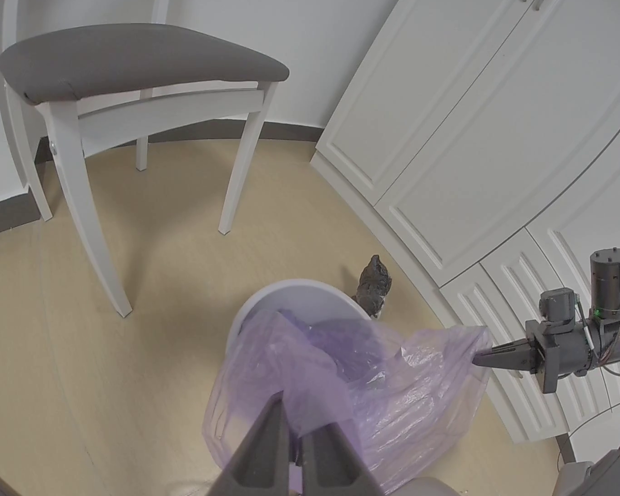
The distance from the camera to the spot at pixel 165,161 is 70 centimetres.
The depth of the spot at pixel 278,183 is 90 centimetres.
The depth of the spot at pixel 337,191 is 105 centimetres.
